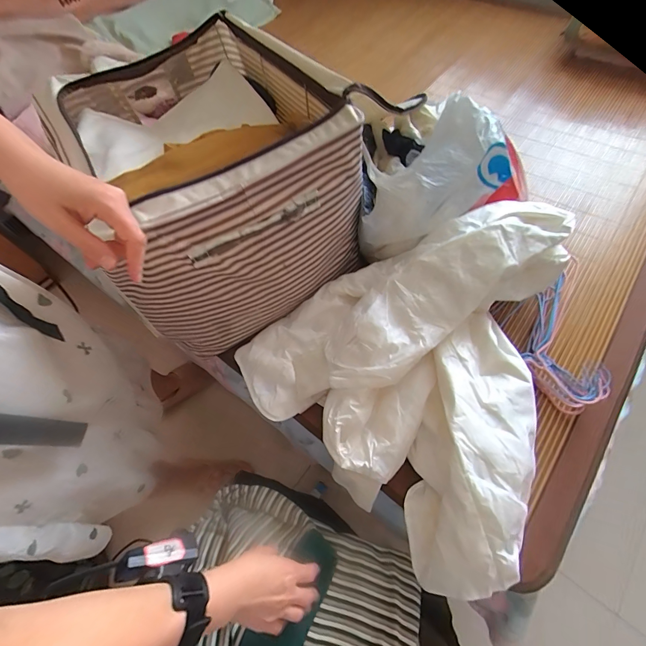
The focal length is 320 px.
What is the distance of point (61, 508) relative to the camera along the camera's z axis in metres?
0.48

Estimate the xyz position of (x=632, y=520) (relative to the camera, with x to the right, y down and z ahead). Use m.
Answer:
(1.065, 0.679, 1.112)

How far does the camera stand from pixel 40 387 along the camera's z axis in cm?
42.1

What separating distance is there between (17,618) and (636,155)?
4.892ft

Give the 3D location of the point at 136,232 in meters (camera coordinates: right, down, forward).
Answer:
(-0.166, -0.080, 0.288)

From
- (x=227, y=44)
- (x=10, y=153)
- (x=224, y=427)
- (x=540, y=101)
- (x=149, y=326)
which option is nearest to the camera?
(x=10, y=153)

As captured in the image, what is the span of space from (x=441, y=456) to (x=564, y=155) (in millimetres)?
1002

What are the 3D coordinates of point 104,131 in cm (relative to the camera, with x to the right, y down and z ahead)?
(-42.7, -37.4, 63.1)

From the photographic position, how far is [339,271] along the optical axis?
2.148 ft

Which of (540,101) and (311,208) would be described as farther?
(540,101)

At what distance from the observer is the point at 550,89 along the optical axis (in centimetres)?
114.7

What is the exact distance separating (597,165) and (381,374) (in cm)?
97.1

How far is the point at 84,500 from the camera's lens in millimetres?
517

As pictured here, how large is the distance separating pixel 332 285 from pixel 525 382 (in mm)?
344

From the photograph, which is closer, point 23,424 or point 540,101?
point 23,424

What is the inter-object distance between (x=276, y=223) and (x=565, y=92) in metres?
1.39

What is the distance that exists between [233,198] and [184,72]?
0.55m

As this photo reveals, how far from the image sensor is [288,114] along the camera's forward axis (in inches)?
26.22

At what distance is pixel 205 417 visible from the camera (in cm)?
143.5

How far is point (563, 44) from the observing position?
1445 millimetres

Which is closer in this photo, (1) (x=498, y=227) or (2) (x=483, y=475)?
(2) (x=483, y=475)

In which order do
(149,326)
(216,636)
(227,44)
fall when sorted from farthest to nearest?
(227,44) → (149,326) → (216,636)

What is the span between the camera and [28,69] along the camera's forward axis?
1.18 m
